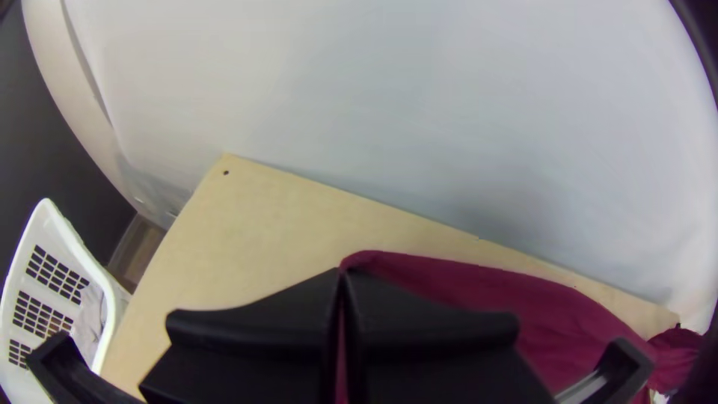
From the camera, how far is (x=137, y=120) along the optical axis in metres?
0.31

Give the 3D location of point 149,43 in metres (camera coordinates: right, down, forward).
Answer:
(-0.207, -0.177, 0.177)

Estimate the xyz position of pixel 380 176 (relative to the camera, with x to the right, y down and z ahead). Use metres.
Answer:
(0.040, -0.031, 0.256)

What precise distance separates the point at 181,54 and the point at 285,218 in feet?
0.67

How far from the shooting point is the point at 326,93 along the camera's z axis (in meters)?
0.20

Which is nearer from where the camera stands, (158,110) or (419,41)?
(419,41)

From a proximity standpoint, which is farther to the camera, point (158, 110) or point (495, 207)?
point (158, 110)

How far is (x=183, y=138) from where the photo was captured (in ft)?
1.00

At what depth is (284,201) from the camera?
25.6cm

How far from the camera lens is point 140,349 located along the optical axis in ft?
0.54

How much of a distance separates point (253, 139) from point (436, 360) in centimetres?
27.6

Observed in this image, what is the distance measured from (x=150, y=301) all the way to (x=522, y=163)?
1.222 feet

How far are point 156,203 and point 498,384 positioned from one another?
866 mm

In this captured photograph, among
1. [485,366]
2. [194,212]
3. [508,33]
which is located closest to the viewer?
[485,366]

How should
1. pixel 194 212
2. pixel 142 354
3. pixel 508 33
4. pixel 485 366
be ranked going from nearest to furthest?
1. pixel 485 366
2. pixel 508 33
3. pixel 142 354
4. pixel 194 212

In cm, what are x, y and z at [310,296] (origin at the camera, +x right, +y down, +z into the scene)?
(-0.8, 2.4, 6.6)

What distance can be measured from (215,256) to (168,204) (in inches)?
20.22

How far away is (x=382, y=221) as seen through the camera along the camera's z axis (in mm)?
247

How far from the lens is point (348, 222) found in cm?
24.5

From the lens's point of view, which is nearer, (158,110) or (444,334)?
(444,334)

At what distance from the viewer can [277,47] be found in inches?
6.65

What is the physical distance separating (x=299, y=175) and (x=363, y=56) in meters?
0.17

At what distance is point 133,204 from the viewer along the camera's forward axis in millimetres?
1006
